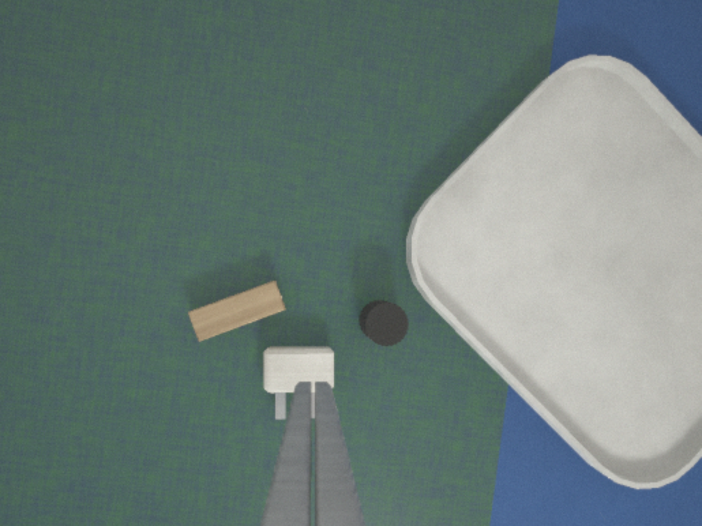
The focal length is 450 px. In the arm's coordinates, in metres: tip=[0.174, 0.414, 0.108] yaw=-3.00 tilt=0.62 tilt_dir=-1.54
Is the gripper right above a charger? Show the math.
Charger: at (293, 369)
Going straight down, the gripper lands at: (291, 313)
Gap right in the picture ≈ 0.000 m
Gap up in the picture ≈ -0.032 m
Picture right, in the arm's axes = (cos(yaw), sin(yaw)) = (cos(-3.00), sin(-3.00)) = (-0.990, -0.141)
Picture up, in the arm's axes = (-sin(yaw), cos(yaw)) = (0.141, -0.990)
Move = gap right · picture right + gap up · picture up = 0.000 · (-0.990, -0.141) + (-0.032) · (0.141, -0.990) = (-0.005, 0.032) m
Goal = tip + move = (0.174, 0.414) + (-0.005, 0.032) = (0.169, 0.446) m
Length of the move = √((-0.005)² + 0.032²) = 0.032 m
Lined up (within 0.02 m)? 0.032 ≥ 0.02, so no
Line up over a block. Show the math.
Block: at (236, 311)
Going straight down, the gripper lands at: (291, 313)
Gap right in the picture ≈ -0.034 m
Gap up in the picture ≈ 0.003 m
Picture right, in the arm's axes = (cos(yaw), sin(yaw)) = (cos(-3.00), sin(-3.00)) = (-0.990, -0.141)
Picture up, in the arm's axes = (-sin(yaw), cos(yaw)) = (0.141, -0.990)
Move = gap right · picture right + gap up · picture up = -0.034 · (-0.990, -0.141) + 0.003 · (0.141, -0.990) = (0.034, 0.002) m
Goal = tip + move = (0.174, 0.414) + (0.034, 0.002) = (0.208, 0.416) m
Length of the move = √(0.034² + 0.002²) = 0.034 m
Lined up before moving (within 0.02 m)? 0.034 ≥ 0.02, so no
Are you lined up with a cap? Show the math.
Cap: at (383, 322)
Going straight down, the gripper lands at: (291, 313)
Gap right in the picture ≈ 0.053 m
Gap up in the picture ≈ -0.004 m
Picture right, in the arm's axes = (cos(yaw), sin(yaw)) = (cos(-3.00), sin(-3.00)) = (-0.990, -0.141)
Picture up, in the arm's axes = (-sin(yaw), cos(yaw)) = (0.141, -0.990)
Move = gap right · picture right + gap up · picture up = 0.053 · (-0.990, -0.141) + (-0.004) · (0.141, -0.990) = (-0.053, -0.004) m
Goal = tip + move = (0.174, 0.414) + (-0.053, -0.004) = (0.121, 0.410) m
Length of the move = √((-0.053)² + (-0.004)²) = 0.053 m
Lined up (within 0.02 m)? 0.053 ≥ 0.02, so no
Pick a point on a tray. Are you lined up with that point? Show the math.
Tray: at (582, 266)
Going straight down, the gripper lands at: (291, 313)
Gap right in the picture ≈ 0.191 m
Gap up in the picture ≈ 0.029 m
Picture right, in the arm's axes = (cos(yaw), sin(yaw)) = (cos(-3.00), sin(-3.00)) = (-0.990, -0.141)
Picture up, in the arm's axes = (-sin(yaw), cos(yaw)) = (0.141, -0.990)
Move = gap right · picture right + gap up · picture up = 0.191 · (-0.990, -0.141) + 0.029 · (0.141, -0.990) = (-0.185, -0.056) m
Goal = tip + move = (0.174, 0.414) + (-0.185, -0.056) = (-0.011, 0.358) m
Length of the move = √((-0.185)² + (-0.056)²) = 0.193 m
Lined up (within 0.02 m)? 0.193 ≥ 0.02, so no
